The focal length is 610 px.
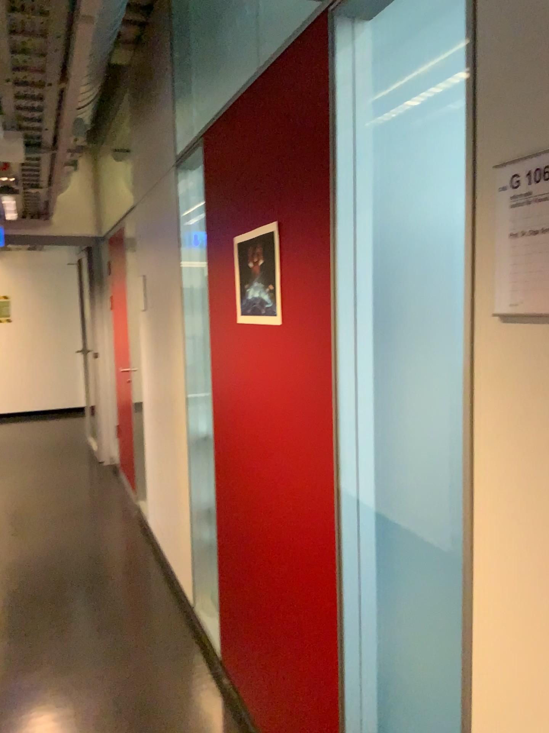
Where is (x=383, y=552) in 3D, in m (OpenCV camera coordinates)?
(0.25, 0.44, 1.40)

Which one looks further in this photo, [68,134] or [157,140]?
[157,140]

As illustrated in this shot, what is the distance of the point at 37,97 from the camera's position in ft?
7.32

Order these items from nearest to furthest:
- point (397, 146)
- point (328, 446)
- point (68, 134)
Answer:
point (397, 146) → point (328, 446) → point (68, 134)

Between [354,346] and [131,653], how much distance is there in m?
2.01

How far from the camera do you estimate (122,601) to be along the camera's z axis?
10.3ft

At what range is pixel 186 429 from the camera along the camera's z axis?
2832 mm

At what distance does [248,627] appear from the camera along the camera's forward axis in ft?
6.95

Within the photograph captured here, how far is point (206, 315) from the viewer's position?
2680 mm

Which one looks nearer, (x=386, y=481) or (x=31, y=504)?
(x=386, y=481)

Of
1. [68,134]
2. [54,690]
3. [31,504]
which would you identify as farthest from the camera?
[31,504]

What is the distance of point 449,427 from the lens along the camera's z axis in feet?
3.73

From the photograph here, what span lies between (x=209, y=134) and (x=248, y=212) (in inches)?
19.4

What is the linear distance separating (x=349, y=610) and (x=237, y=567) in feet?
2.60

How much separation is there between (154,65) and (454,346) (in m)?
3.01

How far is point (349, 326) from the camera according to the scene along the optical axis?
1403 mm

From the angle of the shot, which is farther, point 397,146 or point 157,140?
point 157,140

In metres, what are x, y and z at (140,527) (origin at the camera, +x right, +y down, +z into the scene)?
(-0.89, 1.12, 4.07)

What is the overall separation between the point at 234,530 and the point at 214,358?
0.62 meters

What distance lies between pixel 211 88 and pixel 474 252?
225 cm

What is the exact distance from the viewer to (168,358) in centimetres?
326

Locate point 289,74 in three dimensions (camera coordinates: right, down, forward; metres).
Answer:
(0.04, -0.69, 1.50)

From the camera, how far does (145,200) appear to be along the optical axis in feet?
11.1
